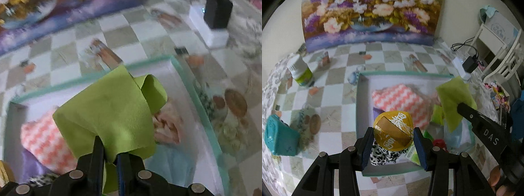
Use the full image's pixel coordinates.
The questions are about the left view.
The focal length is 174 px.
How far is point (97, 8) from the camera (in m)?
0.40
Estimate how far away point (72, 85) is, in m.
0.28
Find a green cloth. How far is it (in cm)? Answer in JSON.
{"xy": [113, 116], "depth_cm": 12.1}
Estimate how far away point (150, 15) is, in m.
0.37
